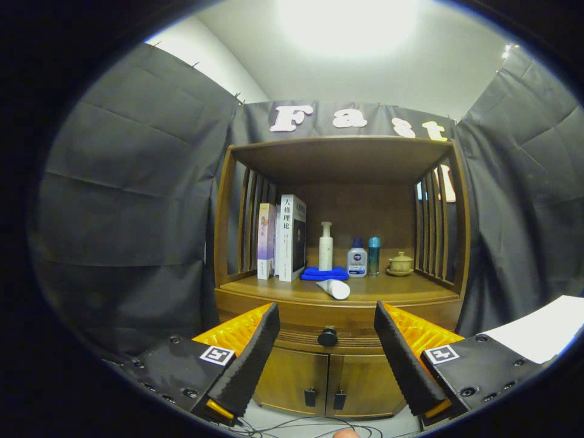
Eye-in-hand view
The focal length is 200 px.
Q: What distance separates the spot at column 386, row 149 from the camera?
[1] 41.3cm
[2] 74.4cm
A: [1]
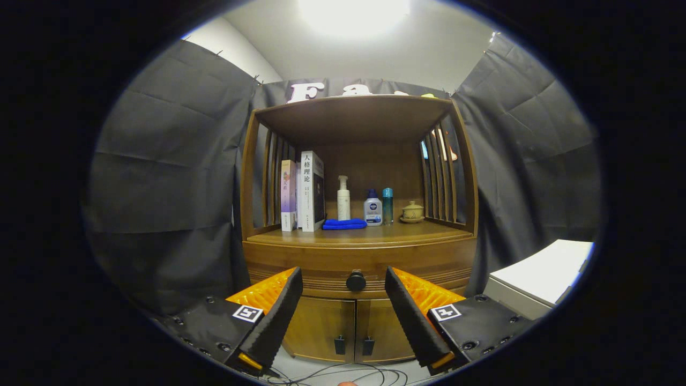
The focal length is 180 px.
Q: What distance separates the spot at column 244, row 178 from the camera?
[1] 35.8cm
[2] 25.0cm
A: [1]
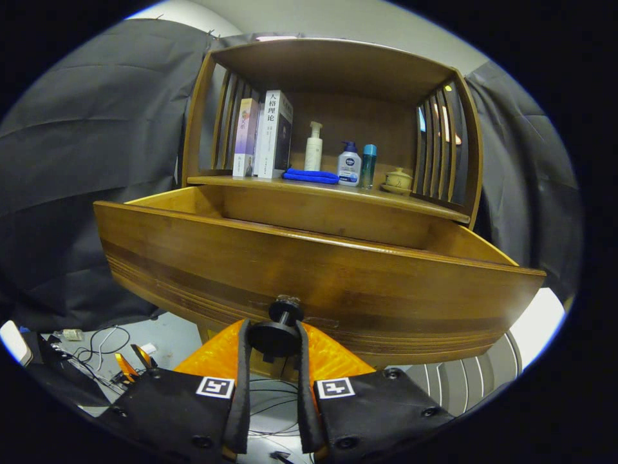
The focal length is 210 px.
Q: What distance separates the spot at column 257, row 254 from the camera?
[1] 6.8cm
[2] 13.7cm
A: [2]
